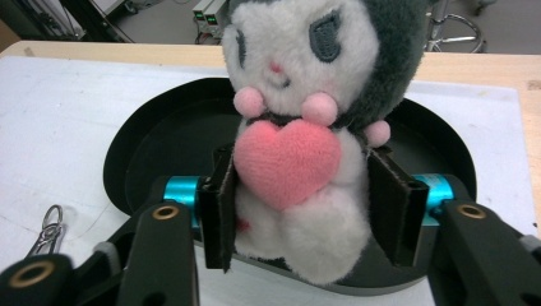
<question>How wide should I open the fingers to get around the pink heart near (286,157) in cm? Round it.</question>
<answer>3 centimetres</answer>
<question>Taking depth into account, what's the distance between the clip near (51,228) and the plush toy near (323,54) in cm? Round it.</question>
<answer>29 centimetres</answer>
<question>Pick the farther one: the pink heart near (286,157) or the clip near (51,228).</question>
<answer>the clip</answer>
